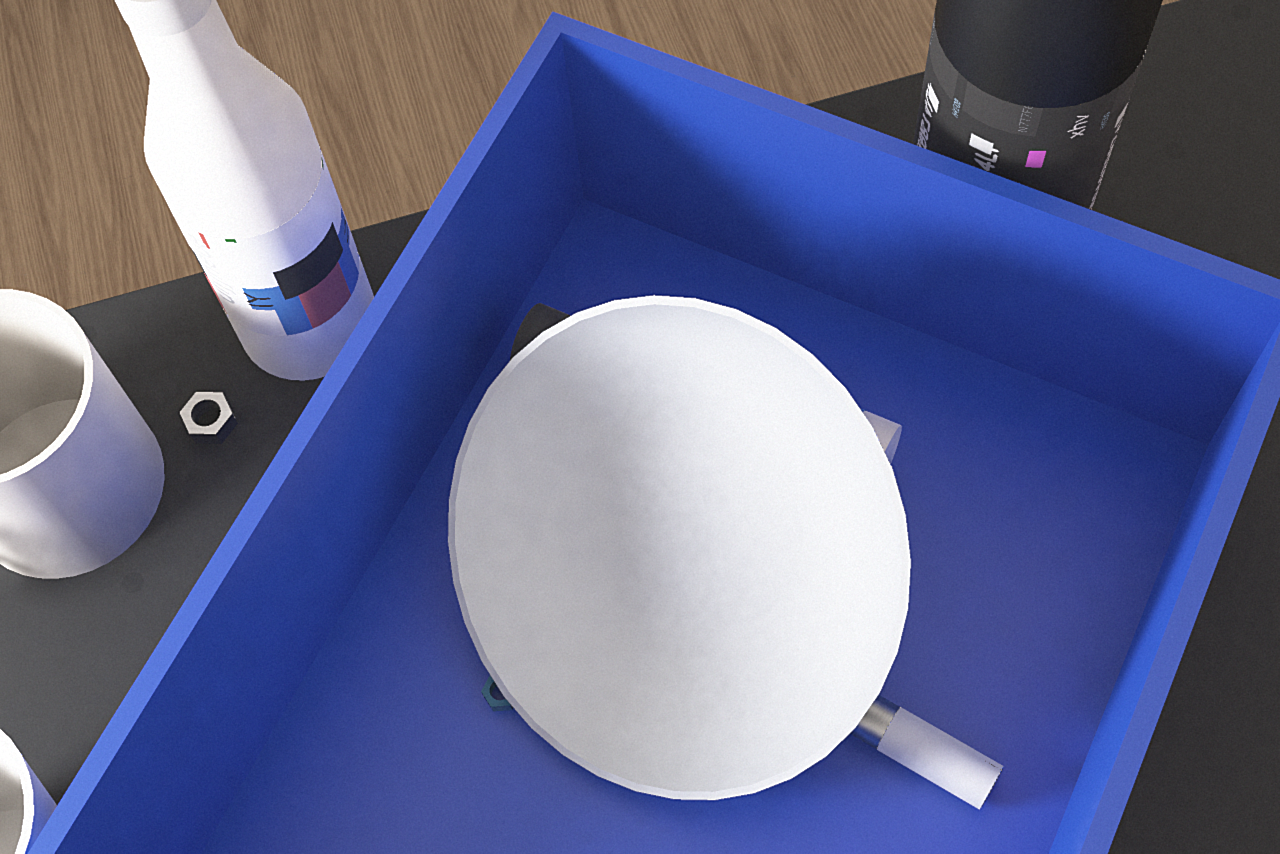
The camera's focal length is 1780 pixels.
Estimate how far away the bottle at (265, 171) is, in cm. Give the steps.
Real span ≈ 5.8 cm
Edges: (170, 207), (320, 151)
Span in the image = √((320 − 170)² + (207 − 151)²) = 160 px
Distance from the camera = focal length × real span ÷ span in the image = 1780 × 5.8 ÷ 160 = 64.5 cm
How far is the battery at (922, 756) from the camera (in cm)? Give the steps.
Real span ≈ 1.8 cm
Edges: (914, 771), (939, 729)
Span in the image = √((939 − 914)² + (771 − 729)²) = 49 px
Distance from the camera = focal length × real span ÷ span in the image = 1780 × 1.8 ÷ 49 = 65.4 cm
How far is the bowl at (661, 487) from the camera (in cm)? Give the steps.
Real span ≈ 18.3 cm
Edges: (609, 302), (749, 793)
Span in the image = √((749 − 609)² + (793 − 302)²) = 511 px
Distance from the camera = focal length × real span ÷ span in the image = 1780 × 18.3 ÷ 511 = 63.7 cm
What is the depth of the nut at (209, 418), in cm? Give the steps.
Real span ≈ 2.5 cm
Edges: (196, 392), (221, 443)
Span in the image = √((221 − 196)² + (443 − 392)²) = 57 px
Distance from the camera = focal length × real span ÷ span in the image = 1780 × 2.5 ÷ 57 = 78.1 cm
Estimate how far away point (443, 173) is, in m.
1.79
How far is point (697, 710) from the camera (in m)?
0.67
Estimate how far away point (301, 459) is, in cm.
61.0
